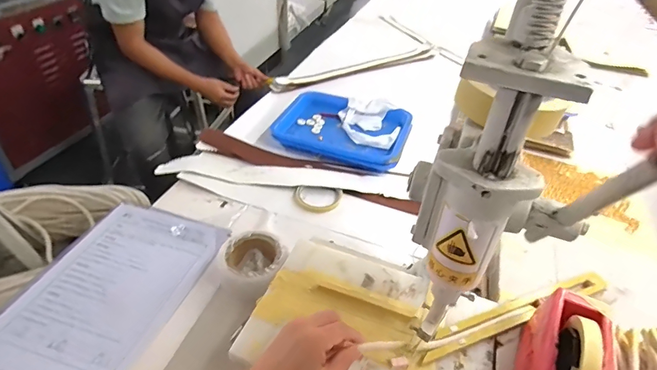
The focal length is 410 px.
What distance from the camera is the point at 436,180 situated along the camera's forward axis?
359mm

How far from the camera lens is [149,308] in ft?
1.916

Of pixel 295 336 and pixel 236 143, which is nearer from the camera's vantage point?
pixel 295 336

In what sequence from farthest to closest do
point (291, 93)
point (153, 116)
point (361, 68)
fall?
point (153, 116), point (361, 68), point (291, 93)

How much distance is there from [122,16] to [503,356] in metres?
1.226

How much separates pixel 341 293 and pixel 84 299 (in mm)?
362

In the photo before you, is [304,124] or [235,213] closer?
[235,213]

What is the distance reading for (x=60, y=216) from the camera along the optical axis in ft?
3.138

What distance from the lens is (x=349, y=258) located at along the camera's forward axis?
59.5 centimetres

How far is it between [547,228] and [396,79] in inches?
33.02

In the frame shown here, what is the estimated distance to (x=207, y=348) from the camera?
0.542 m

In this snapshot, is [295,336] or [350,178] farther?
[350,178]

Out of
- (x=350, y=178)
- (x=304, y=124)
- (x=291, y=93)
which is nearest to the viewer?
(x=350, y=178)

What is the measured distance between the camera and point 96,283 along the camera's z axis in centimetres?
60.7

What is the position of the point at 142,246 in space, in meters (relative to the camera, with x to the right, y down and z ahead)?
(-0.296, 0.097, 0.664)

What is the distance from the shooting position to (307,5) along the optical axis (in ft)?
8.781

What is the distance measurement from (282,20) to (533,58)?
90.50 inches

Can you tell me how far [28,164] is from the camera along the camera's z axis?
1.593 metres

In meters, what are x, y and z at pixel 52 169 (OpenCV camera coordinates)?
(-1.089, -0.061, 1.661)

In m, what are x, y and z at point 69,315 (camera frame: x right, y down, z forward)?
(-0.348, 0.175, 0.567)

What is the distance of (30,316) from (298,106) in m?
0.620

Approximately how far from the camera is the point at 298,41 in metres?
2.541

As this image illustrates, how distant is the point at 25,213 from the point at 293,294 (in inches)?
28.10
